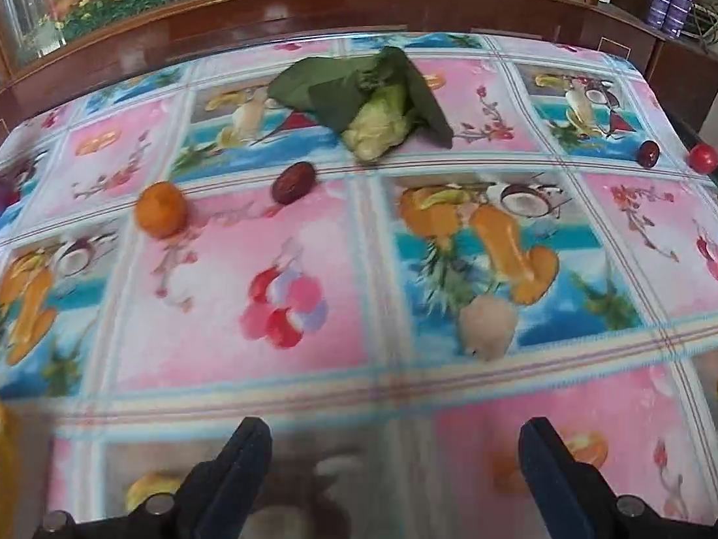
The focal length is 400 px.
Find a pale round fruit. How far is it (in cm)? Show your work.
Position in the image: (485, 327)
Opposite edges: (476, 357), (496, 296)
Span in pixels = √((496 - 476)² + (357 - 296)²) = 64 px
True span ≈ 2.7 cm
Distance from the camera = focal length · true span / span in pixels = 400 · 2.7 / 64 = 16.9 cm
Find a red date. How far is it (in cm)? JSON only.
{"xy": [292, 181], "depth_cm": 20.9}
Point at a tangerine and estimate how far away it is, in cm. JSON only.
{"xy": [160, 210], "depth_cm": 18.7}
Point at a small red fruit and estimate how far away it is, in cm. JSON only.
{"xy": [703, 157], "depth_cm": 26.4}
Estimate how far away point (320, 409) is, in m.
0.153
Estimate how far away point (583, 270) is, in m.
0.200
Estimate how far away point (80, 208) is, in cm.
21.9
